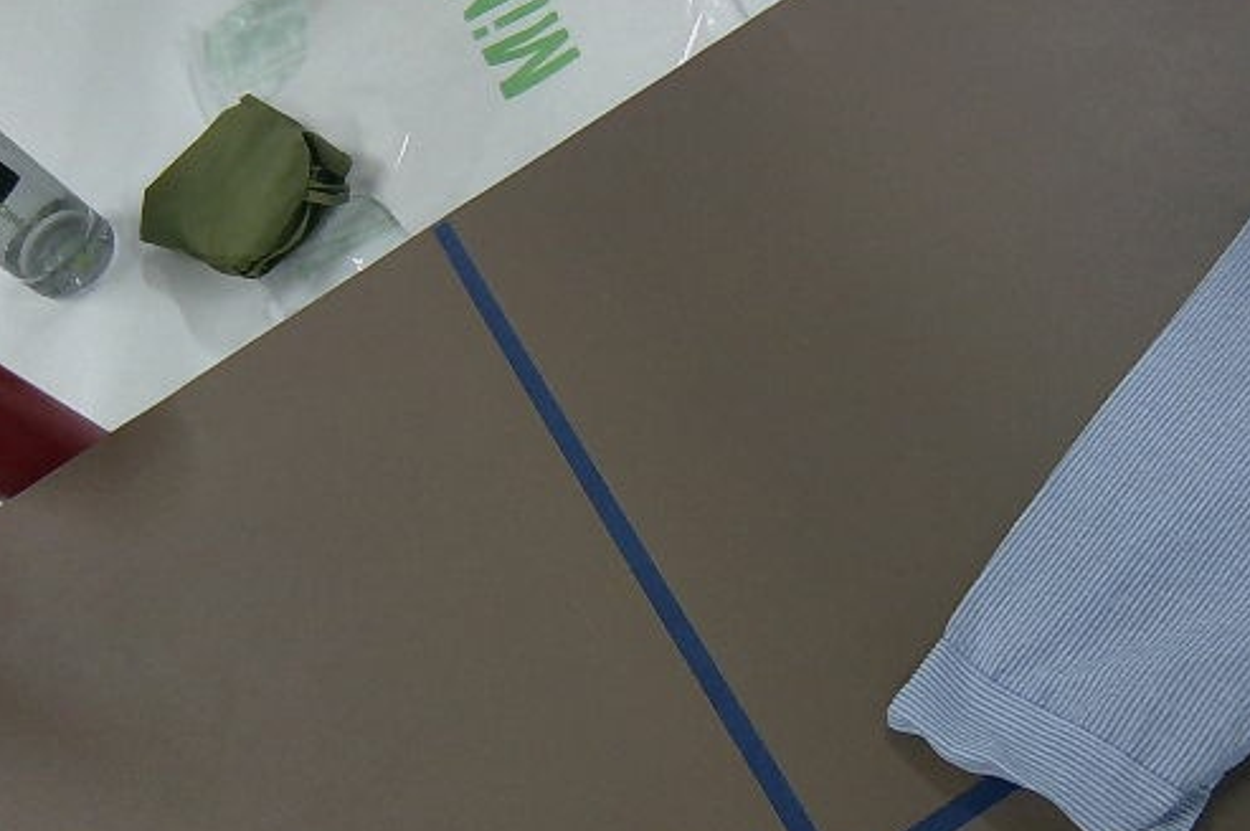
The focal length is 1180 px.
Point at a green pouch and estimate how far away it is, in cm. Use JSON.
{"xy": [254, 181], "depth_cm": 74.8}
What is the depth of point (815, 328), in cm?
54.2
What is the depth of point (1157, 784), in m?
0.42
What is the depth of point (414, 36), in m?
0.83
